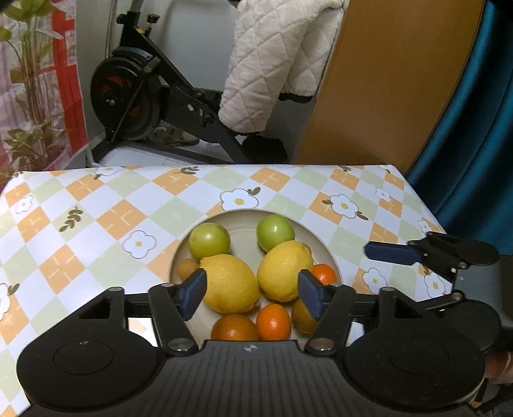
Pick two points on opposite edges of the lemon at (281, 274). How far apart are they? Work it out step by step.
Physical span ~ 6.6 cm
Opposite edges: (269, 298), (299, 242)
Span in the image = sqrt((299 - 269)**2 + (298 - 242)**2) = 64 px
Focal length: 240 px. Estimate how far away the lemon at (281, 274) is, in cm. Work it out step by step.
Depth = focal length * physical span / span in the image = 240 * 6.6 / 64 = 24.8 cm
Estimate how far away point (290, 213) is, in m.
0.363
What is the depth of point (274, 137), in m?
1.263
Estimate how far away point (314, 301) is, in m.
0.113
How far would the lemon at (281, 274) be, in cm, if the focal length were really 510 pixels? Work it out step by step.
Depth = focal length * physical span / span in the image = 510 * 6.6 / 64 = 52.6 cm
